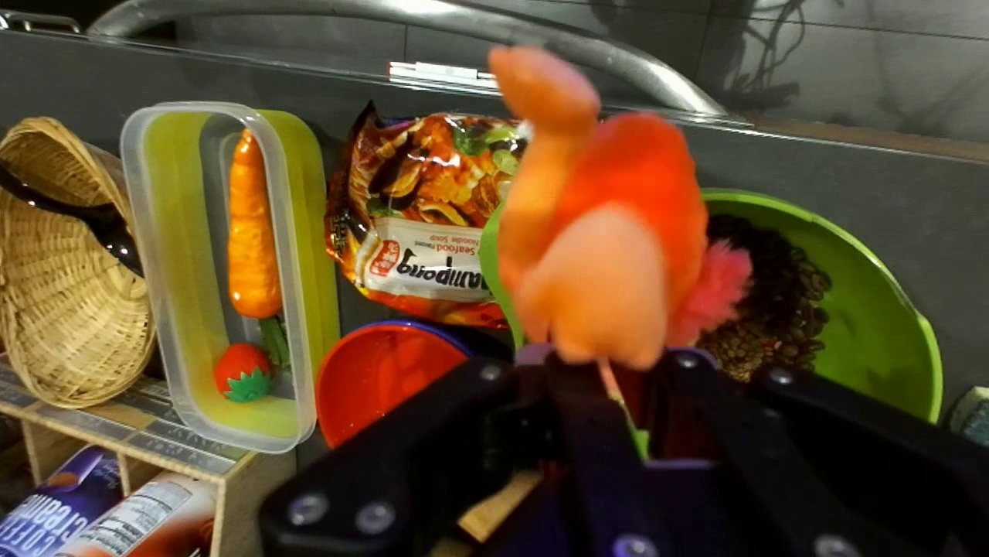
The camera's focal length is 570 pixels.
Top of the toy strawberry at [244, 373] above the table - 45 mm
